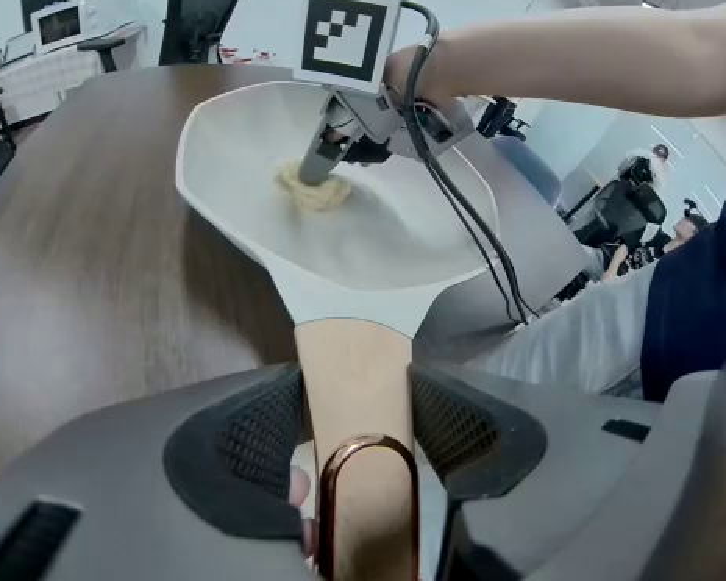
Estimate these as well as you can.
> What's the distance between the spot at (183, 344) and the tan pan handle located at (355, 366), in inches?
5.7 in
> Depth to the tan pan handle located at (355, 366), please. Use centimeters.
9.9 cm
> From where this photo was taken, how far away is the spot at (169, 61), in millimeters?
468 mm
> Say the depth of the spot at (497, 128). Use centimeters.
244.8 cm
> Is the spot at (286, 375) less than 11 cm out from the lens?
Yes
